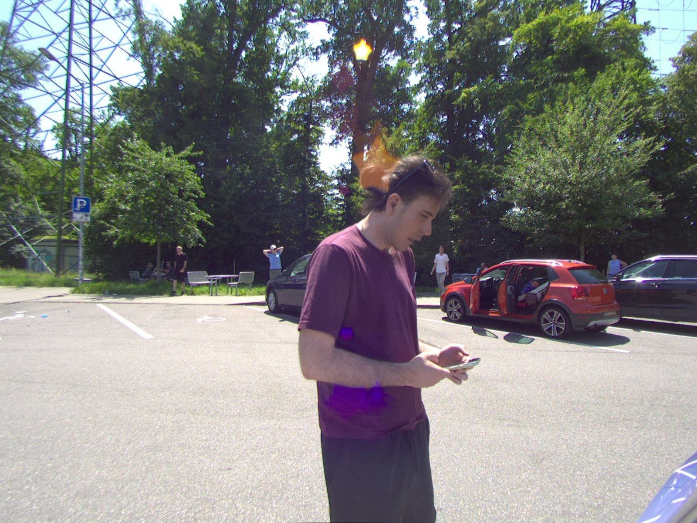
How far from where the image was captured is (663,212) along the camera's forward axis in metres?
19.6

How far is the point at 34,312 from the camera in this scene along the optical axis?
36.6 ft

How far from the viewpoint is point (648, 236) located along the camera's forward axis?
66.0 ft

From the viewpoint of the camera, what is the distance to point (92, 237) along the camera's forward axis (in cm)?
3001

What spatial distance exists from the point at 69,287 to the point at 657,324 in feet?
72.6

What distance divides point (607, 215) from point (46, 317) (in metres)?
18.5

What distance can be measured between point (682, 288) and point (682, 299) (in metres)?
0.22

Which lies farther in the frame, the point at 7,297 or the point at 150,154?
the point at 150,154

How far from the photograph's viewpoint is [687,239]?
796 inches

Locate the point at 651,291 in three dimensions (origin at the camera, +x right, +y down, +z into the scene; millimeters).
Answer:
(6608, 631, 9527)

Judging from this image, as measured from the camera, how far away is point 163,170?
57.8 feet

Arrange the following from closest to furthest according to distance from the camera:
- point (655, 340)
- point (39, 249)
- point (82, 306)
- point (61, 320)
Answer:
point (655, 340)
point (61, 320)
point (82, 306)
point (39, 249)

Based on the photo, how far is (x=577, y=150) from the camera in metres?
17.8

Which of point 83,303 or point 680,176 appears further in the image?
point 680,176

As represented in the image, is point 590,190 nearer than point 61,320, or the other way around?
point 61,320

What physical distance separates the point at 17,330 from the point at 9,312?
345 cm

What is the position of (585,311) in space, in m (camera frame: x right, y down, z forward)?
(4.31, 0.88, 7.95)

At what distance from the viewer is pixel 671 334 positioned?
865 centimetres

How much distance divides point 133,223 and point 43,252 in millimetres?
26402

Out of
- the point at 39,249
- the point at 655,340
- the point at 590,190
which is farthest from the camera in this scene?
the point at 39,249

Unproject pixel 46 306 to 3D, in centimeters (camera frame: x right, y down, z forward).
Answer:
(-887, 126, 1260)

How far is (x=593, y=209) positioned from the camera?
1665cm

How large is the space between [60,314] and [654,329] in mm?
13915
